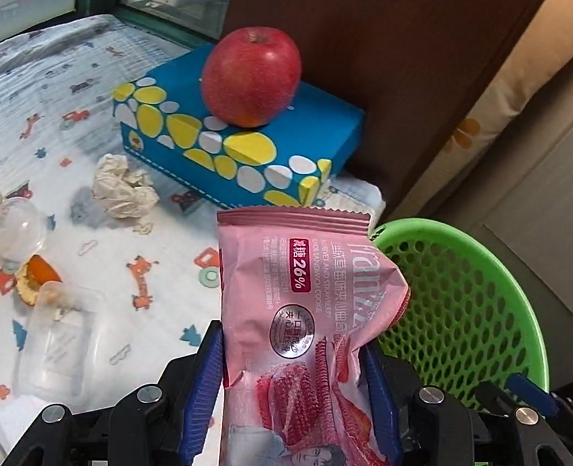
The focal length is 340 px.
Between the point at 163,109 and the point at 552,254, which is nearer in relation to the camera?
the point at 163,109

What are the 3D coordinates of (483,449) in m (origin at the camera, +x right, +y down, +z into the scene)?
(0.049, 0.053, 0.060)

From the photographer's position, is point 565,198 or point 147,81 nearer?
point 147,81

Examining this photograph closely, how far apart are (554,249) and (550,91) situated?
0.332 meters

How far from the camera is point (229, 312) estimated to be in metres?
0.114

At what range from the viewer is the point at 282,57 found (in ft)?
0.798

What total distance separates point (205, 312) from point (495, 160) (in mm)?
725

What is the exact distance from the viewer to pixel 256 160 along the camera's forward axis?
0.855 feet

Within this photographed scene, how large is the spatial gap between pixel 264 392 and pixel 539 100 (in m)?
0.785

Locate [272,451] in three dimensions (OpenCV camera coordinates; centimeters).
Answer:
(-0.5, 6.9, 9.0)

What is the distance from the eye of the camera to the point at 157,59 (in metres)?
0.485

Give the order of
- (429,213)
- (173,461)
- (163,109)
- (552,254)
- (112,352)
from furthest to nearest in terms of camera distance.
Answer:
(429,213), (552,254), (163,109), (112,352), (173,461)

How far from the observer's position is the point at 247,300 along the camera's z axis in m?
0.115

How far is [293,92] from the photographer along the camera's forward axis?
267 mm

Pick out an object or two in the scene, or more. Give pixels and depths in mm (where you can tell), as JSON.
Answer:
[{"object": "clear dome lid", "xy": [16, 230]}, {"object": "green basket", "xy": [469, 285], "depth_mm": 363}, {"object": "clear box", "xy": [57, 344]}, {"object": "pink snack wrapper", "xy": [306, 274], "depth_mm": 116}, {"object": "crumpled paper", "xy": [123, 188], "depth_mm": 262}, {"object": "apple", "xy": [251, 76], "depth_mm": 236}]

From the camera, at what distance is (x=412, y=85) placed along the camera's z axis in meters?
0.312

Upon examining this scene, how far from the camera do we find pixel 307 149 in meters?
0.283

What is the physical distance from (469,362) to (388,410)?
383 mm
